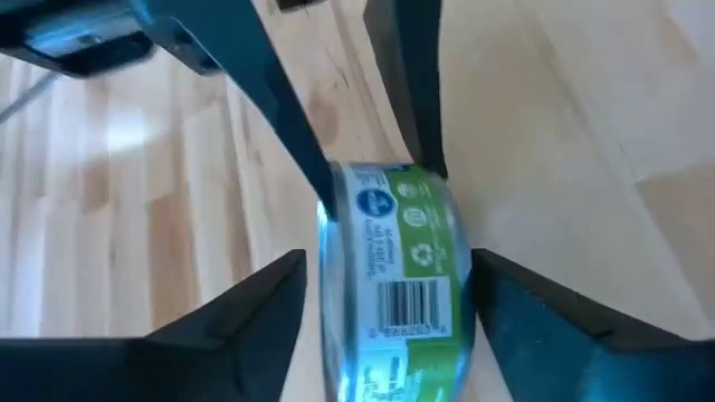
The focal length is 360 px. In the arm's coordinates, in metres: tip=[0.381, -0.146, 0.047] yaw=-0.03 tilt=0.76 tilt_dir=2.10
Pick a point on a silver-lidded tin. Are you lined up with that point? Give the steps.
Silver-lidded tin: pixel (398, 313)
Spot straight below the gripper: (393, 267)
Error right in the image ≈ 0.006 m
Error up in the image ≈ -0.013 m
Image right, in the arm's axes = (cos(yaw), sin(yaw)) = (cos(-0.03), sin(-0.03)) = (1.000, -0.030)
Image up, in the arm's axes = (-sin(yaw), cos(yaw)) = (0.030, 1.000)
Move = error right × image right + error up × image up = 0.006 × (1.000, -0.030) + (-0.013) × (0.030, 1.000) = (0.006, -0.013) m
Goal = tip + move = (0.381, -0.146) + (0.006, -0.013) = (0.387, -0.159) m
Length of the move = √(0.006² + (-0.013)²) = 0.014 m
Lined up (within 0.02 m)? 0.014 < 0.02, so yes
